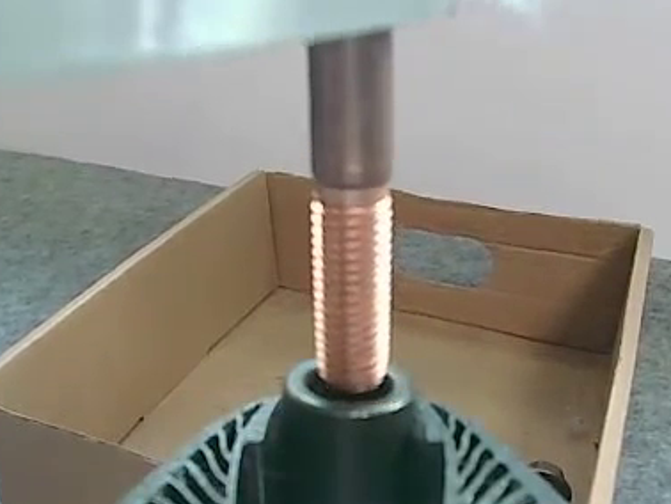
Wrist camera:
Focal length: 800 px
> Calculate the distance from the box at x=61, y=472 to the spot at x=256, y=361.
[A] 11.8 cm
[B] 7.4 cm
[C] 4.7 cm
A
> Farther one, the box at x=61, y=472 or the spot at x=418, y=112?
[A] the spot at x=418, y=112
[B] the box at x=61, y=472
A
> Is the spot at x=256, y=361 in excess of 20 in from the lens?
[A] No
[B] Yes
A
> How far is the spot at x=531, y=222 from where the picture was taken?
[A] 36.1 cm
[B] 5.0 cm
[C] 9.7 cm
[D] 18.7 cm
A
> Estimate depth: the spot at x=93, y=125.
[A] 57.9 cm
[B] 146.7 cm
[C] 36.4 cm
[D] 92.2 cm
A
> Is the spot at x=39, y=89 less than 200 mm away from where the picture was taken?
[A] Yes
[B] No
B
